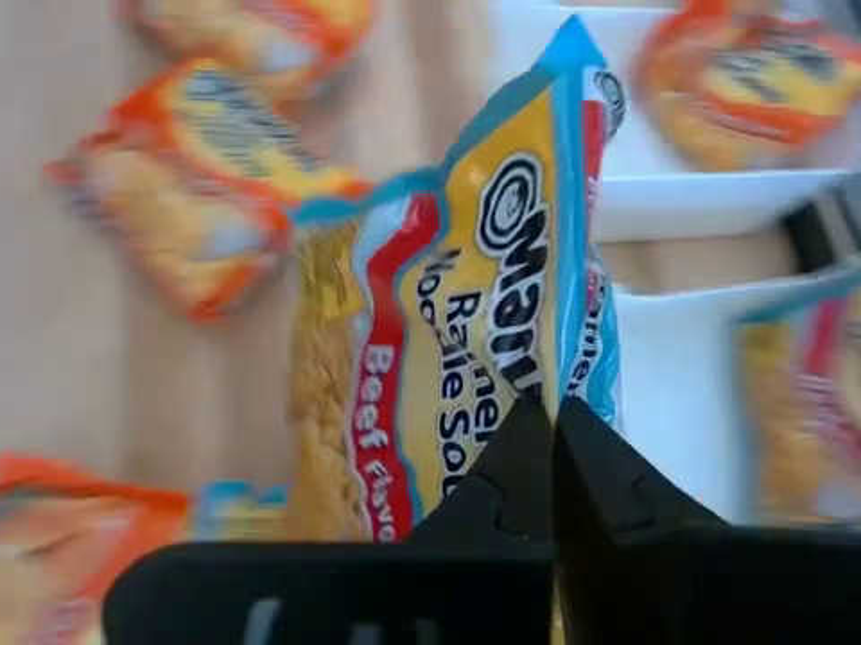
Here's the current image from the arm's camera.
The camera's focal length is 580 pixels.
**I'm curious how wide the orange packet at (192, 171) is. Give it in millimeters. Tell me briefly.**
Somewhere near 106 mm.

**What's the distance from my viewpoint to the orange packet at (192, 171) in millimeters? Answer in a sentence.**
I'd estimate 301 mm.

